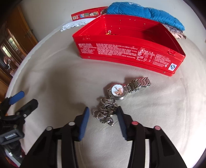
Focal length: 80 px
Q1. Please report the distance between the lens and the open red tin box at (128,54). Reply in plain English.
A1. About 137 millimetres.

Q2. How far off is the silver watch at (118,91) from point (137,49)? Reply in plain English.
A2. It's about 82 millimetres.

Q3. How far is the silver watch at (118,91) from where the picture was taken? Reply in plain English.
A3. 129 millimetres from the camera.

